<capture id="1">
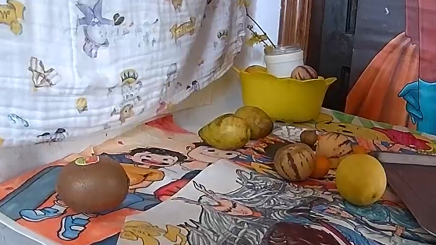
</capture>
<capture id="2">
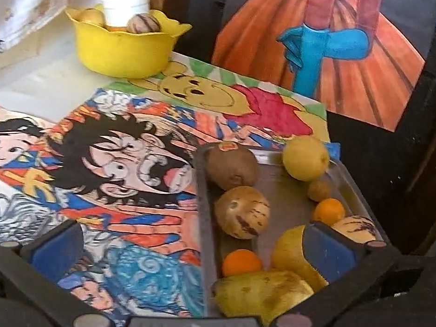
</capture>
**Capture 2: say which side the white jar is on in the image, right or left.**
left

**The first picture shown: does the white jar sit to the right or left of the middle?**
right

